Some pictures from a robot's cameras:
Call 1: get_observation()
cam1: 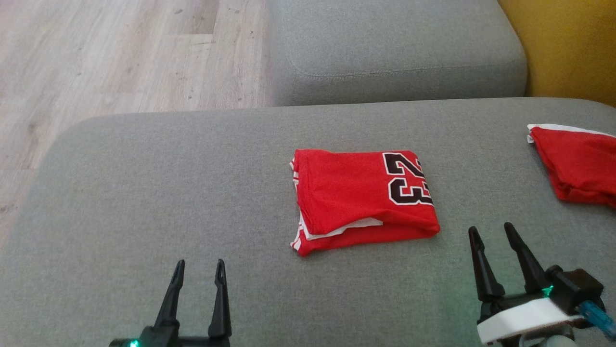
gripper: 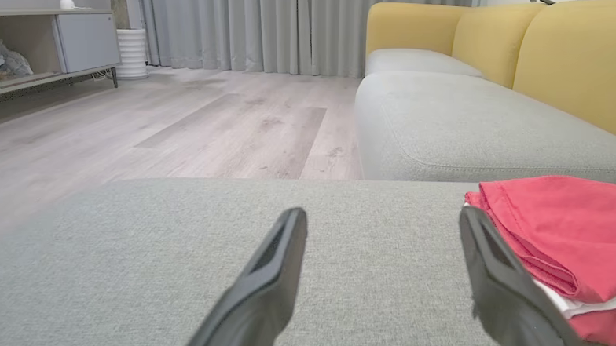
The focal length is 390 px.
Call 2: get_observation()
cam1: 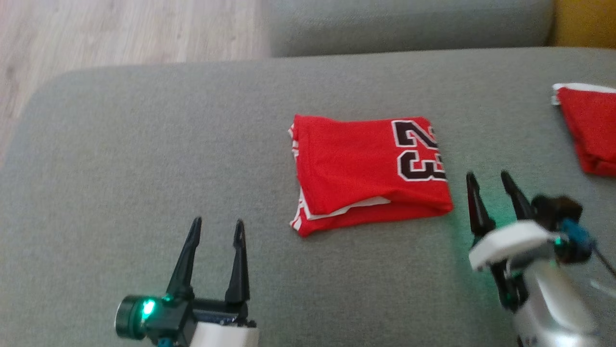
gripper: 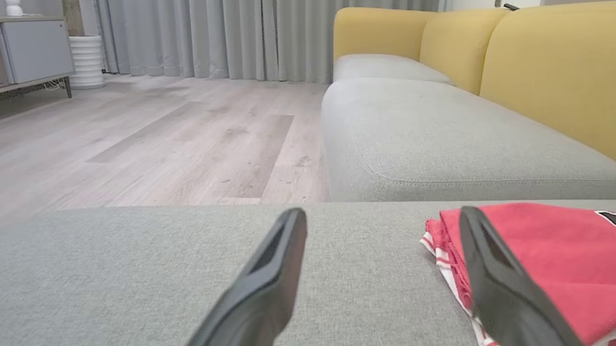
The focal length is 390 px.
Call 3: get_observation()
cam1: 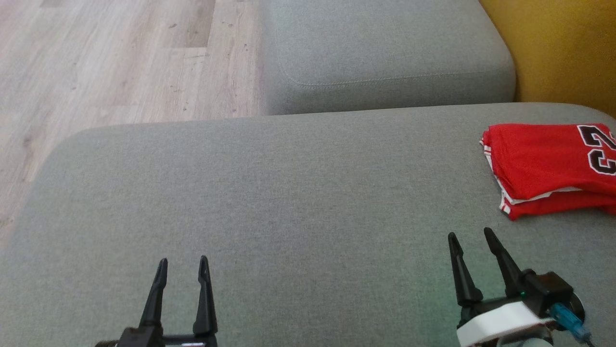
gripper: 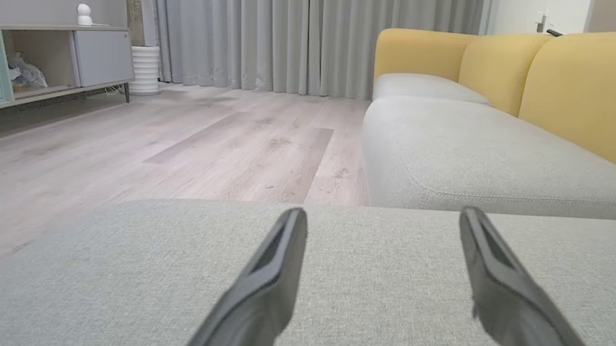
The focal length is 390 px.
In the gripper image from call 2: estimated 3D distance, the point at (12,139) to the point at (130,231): 1.93 m
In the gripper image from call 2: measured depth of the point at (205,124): 2.21 m
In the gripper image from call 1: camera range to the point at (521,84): 1.45 m
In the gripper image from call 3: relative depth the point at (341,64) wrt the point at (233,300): 3.61 m
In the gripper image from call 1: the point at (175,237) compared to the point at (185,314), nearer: the point at (185,314)
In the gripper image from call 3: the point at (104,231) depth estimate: 0.43 m
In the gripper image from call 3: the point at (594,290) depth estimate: 0.28 m
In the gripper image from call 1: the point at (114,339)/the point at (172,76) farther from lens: the point at (172,76)
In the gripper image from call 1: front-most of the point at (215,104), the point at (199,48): the point at (215,104)
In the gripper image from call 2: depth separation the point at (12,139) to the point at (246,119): 0.39 m
